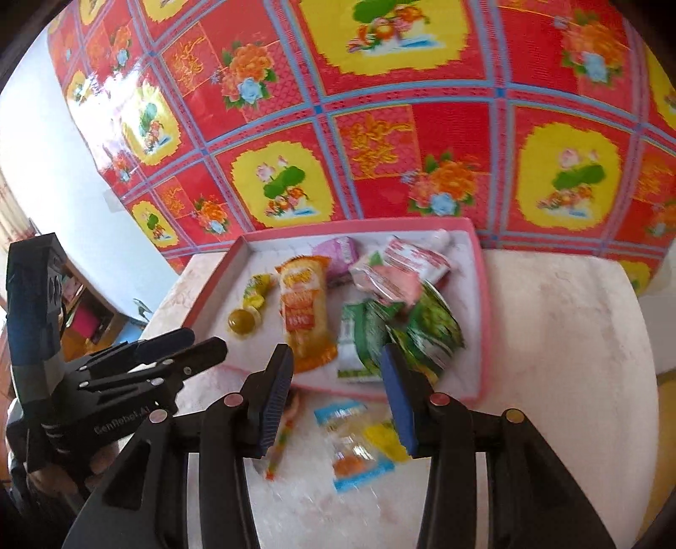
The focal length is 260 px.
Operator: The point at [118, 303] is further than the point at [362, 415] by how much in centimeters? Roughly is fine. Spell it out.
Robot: ninety-nine centimetres
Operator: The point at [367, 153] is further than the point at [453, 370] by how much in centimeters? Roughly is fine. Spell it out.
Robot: four centimetres
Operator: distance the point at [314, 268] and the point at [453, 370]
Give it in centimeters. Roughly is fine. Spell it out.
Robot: fourteen centimetres
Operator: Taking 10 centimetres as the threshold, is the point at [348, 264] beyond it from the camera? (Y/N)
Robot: Y
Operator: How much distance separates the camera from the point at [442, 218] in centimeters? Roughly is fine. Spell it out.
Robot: twenty-three centimetres
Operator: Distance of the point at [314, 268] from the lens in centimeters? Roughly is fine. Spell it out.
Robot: twenty-two centimetres
